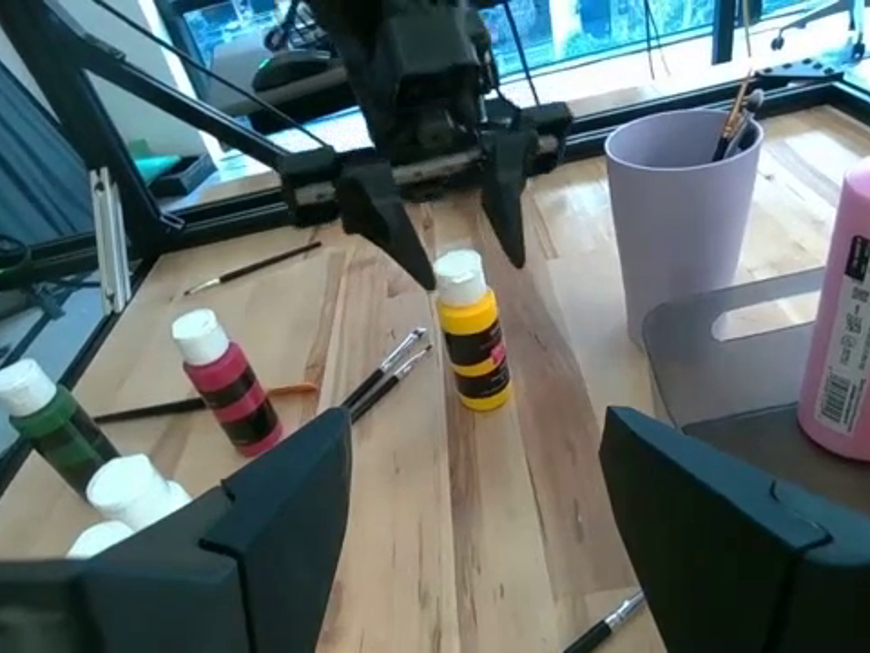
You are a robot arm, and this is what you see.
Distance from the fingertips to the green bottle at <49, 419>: 0.324 m.
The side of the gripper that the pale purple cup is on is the right.
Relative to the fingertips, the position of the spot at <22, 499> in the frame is lower.
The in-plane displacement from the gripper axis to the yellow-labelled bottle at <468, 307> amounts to 0.010 m right and 0.047 m down.
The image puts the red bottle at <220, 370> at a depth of 0.334 m.
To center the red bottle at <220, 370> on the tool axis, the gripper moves 0.131 m left and 0.086 m down.
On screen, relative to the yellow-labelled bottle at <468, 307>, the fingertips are lower.
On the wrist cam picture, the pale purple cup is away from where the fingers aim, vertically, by 0.015 m up.
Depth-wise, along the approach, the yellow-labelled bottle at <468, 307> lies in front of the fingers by 0.205 m.
